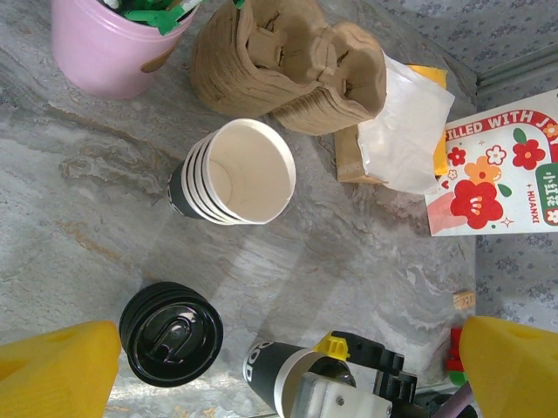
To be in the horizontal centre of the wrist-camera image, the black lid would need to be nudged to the right.
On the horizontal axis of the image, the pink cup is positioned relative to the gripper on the left.
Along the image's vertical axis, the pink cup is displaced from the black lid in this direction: up.
